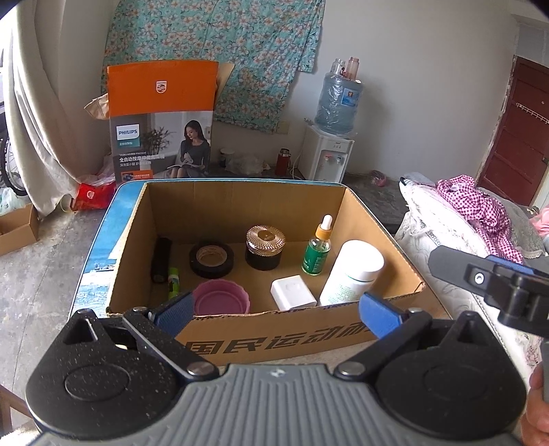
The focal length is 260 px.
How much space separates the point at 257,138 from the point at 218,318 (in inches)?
67.18

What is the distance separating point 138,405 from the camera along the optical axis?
1.64 inches

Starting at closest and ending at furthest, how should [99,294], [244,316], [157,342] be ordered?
[157,342] < [244,316] < [99,294]

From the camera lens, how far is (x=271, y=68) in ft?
4.652

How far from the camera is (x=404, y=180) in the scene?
72.4cm

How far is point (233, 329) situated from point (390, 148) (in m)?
2.173

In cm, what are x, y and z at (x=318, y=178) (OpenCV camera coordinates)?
(29.7, -39.0, 176.0)

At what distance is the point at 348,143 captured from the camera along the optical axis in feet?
5.252

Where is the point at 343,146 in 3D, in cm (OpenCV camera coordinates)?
(45.3, -59.0, 161.5)

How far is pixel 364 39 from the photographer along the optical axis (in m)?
1.345

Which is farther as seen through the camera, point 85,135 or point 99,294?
point 85,135

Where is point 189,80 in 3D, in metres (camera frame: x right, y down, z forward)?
(-0.335, -0.596, 0.819)

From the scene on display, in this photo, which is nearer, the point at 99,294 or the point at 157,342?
the point at 157,342

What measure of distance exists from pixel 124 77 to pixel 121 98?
9.2cm

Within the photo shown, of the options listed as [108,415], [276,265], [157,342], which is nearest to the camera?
[108,415]

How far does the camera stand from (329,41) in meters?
1.345

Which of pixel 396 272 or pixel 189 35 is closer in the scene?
pixel 396 272

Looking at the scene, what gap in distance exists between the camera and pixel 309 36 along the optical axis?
130.5 cm

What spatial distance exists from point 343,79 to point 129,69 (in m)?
1.209

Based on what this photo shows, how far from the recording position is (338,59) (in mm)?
1336

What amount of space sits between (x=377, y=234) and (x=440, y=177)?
2535 millimetres

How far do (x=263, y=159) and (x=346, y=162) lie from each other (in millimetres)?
593

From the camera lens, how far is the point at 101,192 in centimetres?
106.8
